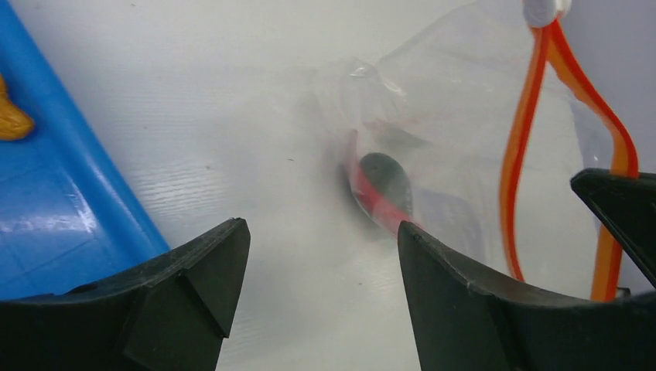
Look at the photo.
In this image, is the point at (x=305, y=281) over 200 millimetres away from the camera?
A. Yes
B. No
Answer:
A
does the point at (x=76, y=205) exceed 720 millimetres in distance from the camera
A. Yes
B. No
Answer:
B
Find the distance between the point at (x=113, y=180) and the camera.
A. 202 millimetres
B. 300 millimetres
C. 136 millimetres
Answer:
A
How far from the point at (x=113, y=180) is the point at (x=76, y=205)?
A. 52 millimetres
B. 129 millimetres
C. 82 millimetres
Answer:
B
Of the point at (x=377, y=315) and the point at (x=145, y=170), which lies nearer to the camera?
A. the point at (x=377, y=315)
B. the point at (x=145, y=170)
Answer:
B
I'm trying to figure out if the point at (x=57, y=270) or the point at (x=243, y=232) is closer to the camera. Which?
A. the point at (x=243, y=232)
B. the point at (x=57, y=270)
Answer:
A
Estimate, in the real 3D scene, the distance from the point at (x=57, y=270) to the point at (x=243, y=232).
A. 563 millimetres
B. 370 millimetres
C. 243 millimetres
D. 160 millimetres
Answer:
C
